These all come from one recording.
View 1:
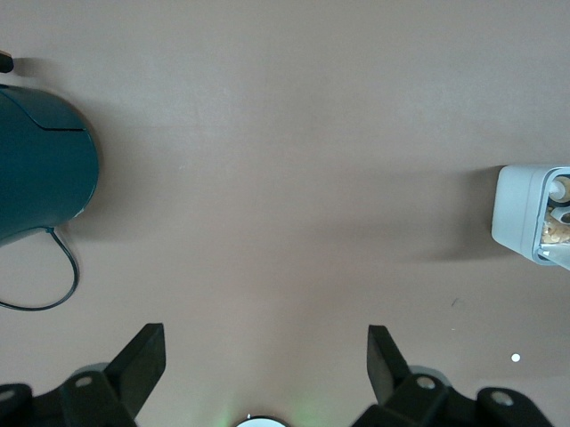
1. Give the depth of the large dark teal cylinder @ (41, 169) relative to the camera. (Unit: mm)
439
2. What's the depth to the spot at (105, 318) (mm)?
660
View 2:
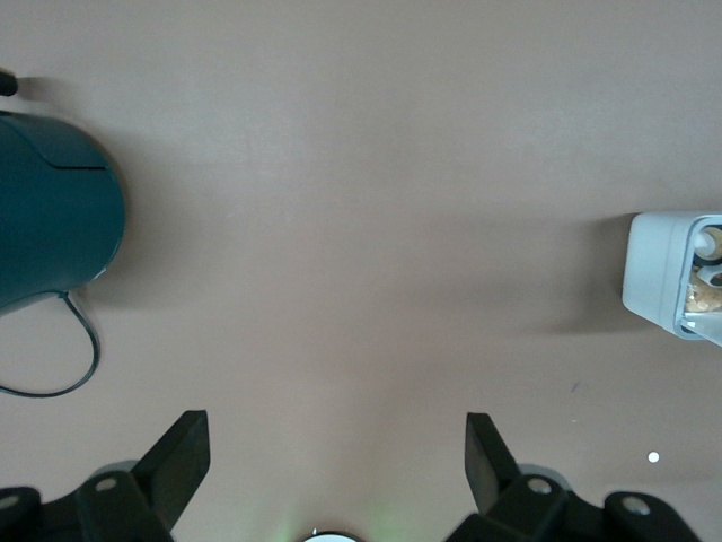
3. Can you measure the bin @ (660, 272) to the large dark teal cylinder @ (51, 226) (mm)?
695
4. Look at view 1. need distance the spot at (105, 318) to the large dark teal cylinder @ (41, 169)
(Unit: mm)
340
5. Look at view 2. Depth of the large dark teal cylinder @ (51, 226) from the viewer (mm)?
439
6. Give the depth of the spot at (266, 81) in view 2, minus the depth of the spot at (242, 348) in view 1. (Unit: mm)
-117
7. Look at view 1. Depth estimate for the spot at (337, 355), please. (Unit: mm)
686
